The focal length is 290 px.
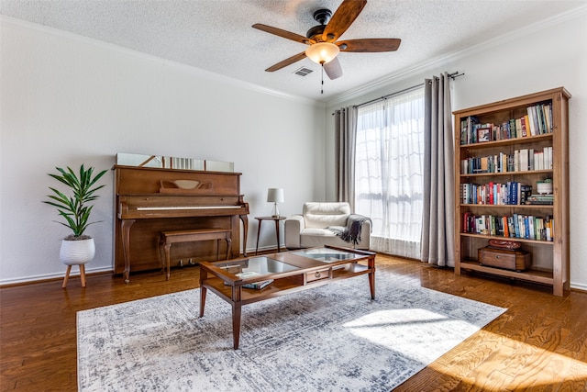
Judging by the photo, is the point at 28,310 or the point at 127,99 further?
the point at 127,99

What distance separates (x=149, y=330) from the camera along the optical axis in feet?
6.46

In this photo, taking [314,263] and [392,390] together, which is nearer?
[392,390]

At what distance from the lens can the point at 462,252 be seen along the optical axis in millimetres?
3564

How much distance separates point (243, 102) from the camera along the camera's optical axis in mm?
4691

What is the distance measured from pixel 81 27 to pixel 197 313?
128 inches

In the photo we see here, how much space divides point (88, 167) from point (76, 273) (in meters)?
1.22

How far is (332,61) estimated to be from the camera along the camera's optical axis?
297cm

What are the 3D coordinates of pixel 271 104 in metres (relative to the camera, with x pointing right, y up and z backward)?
(-0.38, 1.60, -5.04)

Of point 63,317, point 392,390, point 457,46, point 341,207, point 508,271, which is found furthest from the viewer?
point 341,207

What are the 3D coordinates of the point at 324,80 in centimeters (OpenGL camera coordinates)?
(49, 183, -457)

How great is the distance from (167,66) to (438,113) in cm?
368

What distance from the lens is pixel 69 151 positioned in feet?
10.8

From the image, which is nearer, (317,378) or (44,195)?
(317,378)

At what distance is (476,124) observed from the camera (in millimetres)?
3383

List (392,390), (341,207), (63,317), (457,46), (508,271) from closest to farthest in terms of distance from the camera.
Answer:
1. (392,390)
2. (63,317)
3. (508,271)
4. (457,46)
5. (341,207)

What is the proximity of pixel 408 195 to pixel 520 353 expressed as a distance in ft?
9.13

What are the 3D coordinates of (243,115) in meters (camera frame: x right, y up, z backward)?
(-0.81, 1.31, -4.70)

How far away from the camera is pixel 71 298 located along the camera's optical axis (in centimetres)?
261

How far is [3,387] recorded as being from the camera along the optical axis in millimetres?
1389

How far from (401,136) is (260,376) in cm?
387

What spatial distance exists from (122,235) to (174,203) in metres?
0.67

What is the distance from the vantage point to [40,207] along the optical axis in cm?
314
